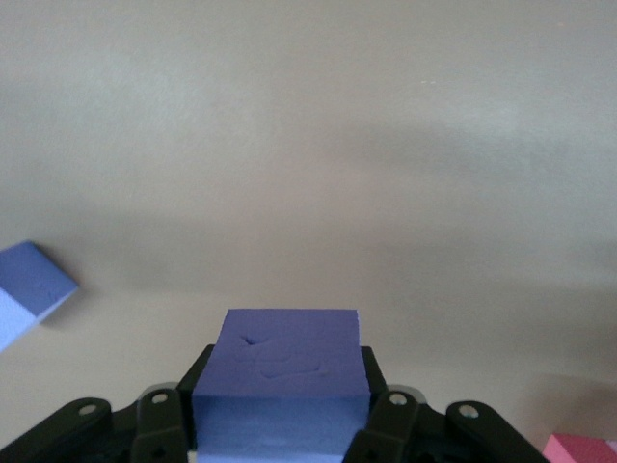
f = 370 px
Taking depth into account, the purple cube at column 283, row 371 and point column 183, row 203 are nine inches apart.
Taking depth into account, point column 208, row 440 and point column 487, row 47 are thirteen inches apart.
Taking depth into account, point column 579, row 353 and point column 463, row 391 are five inches apart.
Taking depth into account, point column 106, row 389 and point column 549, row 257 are eighteen inches apart.
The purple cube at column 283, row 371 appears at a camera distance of five inches.
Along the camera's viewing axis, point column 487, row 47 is twelve inches out.
